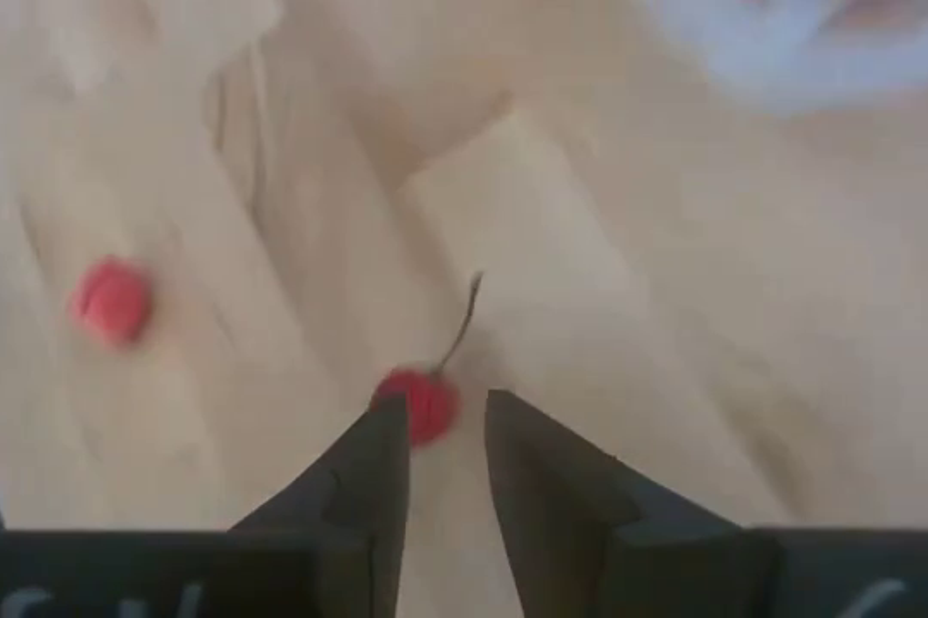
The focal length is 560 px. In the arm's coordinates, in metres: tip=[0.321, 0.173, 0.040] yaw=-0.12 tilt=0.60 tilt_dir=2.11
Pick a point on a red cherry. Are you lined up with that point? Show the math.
Red cherry: at (430, 393)
Spot straight below the gripper: (509, 397)
Error right in the image ≈ -0.020 m
Error up in the image ≈ 0.002 m
Image right, in the arm's axes = (cos(yaw), sin(yaw)) = (cos(-0.12), sin(-0.12)) = (0.993, -0.120)
Image up, in the arm's axes = (-sin(yaw), cos(yaw)) = (0.120, 0.993)
Move = error right × image right + error up × image up = -0.020 × (0.993, -0.120) + 0.002 × (0.120, 0.993) = (-0.020, 0.004) m
New position = tip + move = (0.321, 0.173) + (-0.020, 0.004) = (0.301, 0.177) m
Length of the move = √((-0.020)² + 0.004²) = 0.02040 m
Lined up (within 0.02 m)? 0.02040 ≥ 0.02, so no
